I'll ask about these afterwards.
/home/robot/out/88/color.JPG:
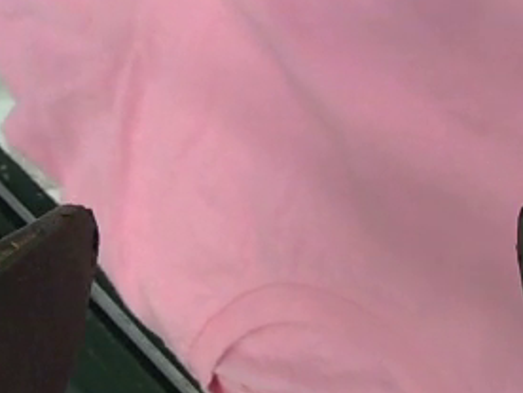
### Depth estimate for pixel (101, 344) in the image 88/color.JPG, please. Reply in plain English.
It's about 439 mm away.

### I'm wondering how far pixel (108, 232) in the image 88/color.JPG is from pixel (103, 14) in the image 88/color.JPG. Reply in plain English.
Close to 121 mm.

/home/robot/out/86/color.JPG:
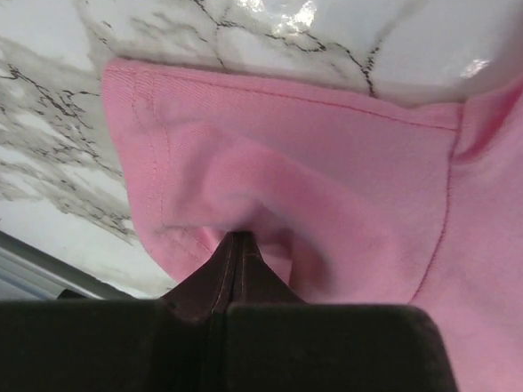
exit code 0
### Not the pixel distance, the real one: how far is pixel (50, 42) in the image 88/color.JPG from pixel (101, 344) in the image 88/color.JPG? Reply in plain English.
I get 179 mm.

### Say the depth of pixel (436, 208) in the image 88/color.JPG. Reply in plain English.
Roughly 283 mm from the viewpoint.

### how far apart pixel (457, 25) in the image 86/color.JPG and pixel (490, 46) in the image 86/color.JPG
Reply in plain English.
Approximately 8 mm.

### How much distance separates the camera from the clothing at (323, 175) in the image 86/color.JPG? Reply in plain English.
110 mm.

